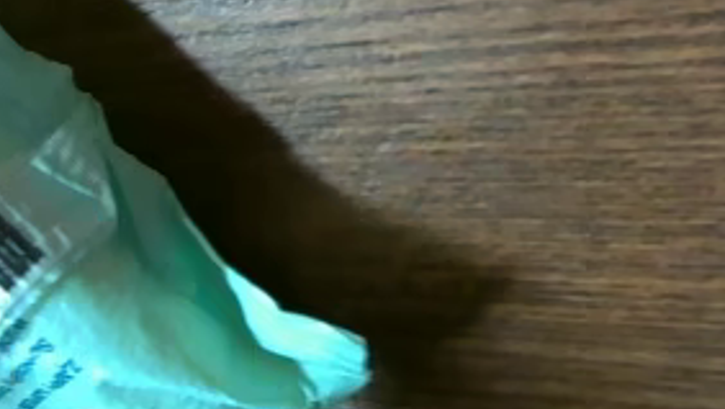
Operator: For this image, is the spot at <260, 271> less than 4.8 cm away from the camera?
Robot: no
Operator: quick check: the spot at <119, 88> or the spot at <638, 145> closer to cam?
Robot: Closer: the spot at <638, 145>
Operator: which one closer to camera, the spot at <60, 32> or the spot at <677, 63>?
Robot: The spot at <677, 63> is closest.
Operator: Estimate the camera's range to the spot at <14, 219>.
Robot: Around 8.0 cm.
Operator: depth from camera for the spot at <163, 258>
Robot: Close to 9.0 cm.
